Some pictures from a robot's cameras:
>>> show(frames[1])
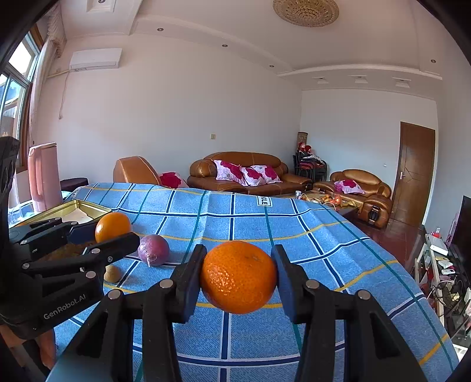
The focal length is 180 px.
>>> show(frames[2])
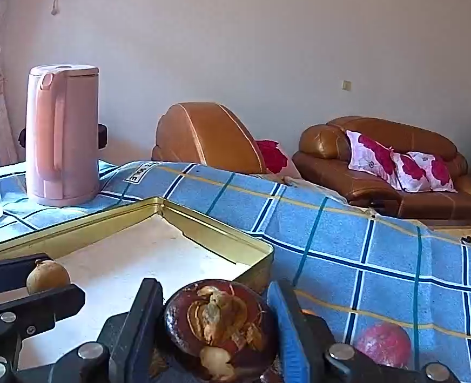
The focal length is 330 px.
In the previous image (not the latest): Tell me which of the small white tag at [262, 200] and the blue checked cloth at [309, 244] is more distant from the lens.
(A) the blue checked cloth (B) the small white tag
(B)
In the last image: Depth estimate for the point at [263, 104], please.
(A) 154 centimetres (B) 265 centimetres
(B)
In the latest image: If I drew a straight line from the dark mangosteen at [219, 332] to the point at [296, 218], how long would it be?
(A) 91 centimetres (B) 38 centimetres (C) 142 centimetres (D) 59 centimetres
(B)
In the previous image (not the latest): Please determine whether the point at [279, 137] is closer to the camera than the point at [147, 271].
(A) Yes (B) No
(B)
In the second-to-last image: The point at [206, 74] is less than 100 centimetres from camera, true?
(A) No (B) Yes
(A)
